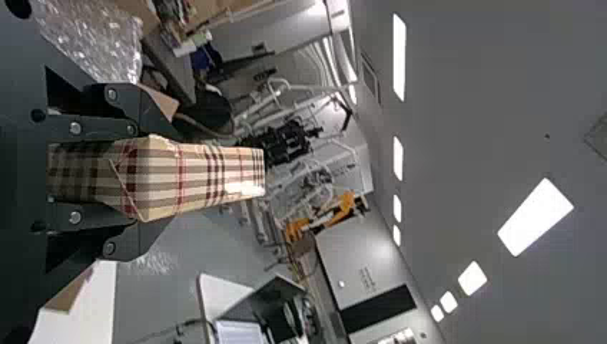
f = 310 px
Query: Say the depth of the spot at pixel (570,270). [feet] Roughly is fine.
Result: 8 ft
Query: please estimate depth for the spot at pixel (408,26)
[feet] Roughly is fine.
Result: 12 ft
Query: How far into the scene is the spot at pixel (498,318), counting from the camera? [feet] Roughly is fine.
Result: 13 ft
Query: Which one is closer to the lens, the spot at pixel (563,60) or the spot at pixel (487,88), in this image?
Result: the spot at pixel (563,60)
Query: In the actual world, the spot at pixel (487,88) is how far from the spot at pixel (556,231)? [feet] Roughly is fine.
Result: 4 ft
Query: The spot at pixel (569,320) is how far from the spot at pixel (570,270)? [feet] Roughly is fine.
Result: 2 ft
